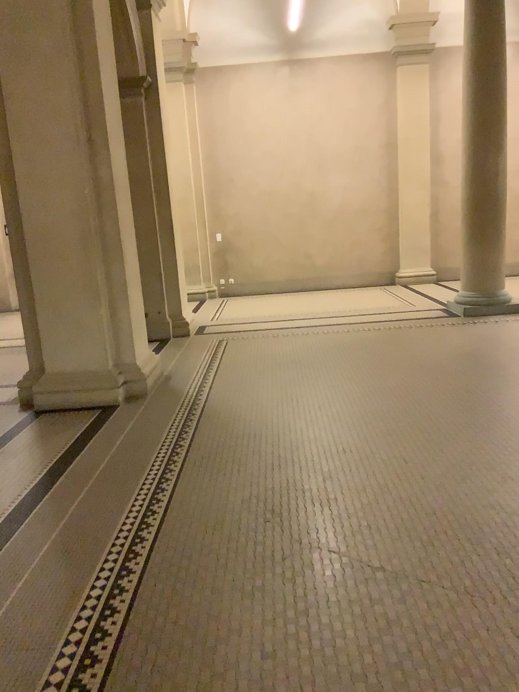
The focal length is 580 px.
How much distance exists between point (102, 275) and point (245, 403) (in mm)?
1623

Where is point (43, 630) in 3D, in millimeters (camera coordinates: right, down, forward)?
(-768, 1041, 2055)

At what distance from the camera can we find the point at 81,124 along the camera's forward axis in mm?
4535

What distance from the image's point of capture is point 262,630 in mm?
1973

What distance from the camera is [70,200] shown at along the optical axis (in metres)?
4.59

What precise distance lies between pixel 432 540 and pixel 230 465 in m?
1.30

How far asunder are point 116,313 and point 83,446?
1.41 m

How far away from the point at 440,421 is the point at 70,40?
392cm

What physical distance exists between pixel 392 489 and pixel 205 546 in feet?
3.28

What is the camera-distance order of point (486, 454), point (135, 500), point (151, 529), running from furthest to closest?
1. point (486, 454)
2. point (135, 500)
3. point (151, 529)

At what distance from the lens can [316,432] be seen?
12.4ft

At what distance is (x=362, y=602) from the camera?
2.07 meters

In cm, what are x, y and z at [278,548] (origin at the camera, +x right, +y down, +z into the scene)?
(9, 90, 246)

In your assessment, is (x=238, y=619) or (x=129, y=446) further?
(x=129, y=446)

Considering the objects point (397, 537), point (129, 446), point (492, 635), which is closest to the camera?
point (492, 635)

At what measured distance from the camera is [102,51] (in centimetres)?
452

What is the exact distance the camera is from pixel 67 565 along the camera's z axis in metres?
2.44

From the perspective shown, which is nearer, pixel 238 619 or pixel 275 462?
pixel 238 619

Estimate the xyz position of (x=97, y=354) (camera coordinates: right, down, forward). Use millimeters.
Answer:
(-1359, 133, 4855)

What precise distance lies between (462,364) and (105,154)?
11.3ft

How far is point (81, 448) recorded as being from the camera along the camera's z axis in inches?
148

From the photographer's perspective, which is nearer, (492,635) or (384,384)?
(492,635)

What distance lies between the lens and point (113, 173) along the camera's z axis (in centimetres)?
470
